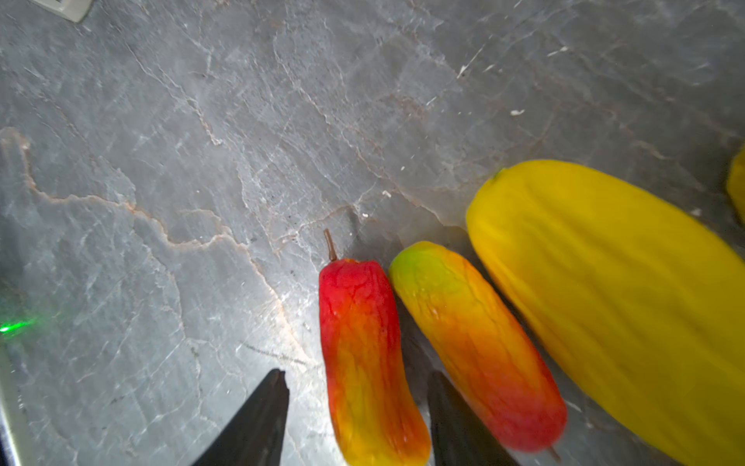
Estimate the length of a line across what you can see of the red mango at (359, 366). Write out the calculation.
Actual span ~ 3.0 cm
Endpoints: (326, 375), (402, 356)
Span in pixels = sqrt((402 - 326)**2 + (375 - 356)**2) = 78 px
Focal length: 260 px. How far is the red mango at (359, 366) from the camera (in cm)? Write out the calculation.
Depth = focal length * actual span / span in pixels = 260 * 3.0 / 78 = 10.0 cm
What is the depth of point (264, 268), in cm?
14.5
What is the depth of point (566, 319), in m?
0.084
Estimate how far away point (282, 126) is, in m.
0.147
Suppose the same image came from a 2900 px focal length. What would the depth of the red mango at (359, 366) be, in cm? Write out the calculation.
Depth = focal length * actual span / span in pixels = 2900 * 3.0 / 78 = 111.5 cm
